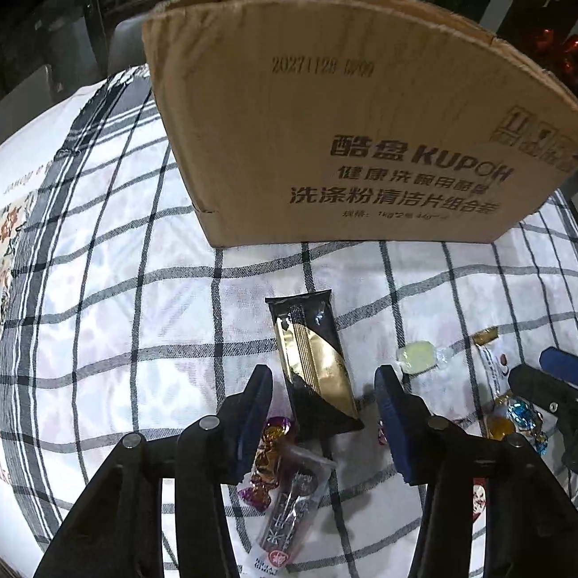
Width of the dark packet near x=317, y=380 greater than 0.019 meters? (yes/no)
yes

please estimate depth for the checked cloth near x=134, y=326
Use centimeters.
15.2 centimeters

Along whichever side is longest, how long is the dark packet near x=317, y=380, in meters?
0.086 meters

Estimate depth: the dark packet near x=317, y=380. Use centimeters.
14.8 centimeters

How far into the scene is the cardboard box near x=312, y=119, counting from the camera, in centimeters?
8.5 centimeters

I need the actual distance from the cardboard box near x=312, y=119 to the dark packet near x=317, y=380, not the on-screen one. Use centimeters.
12.8 centimeters

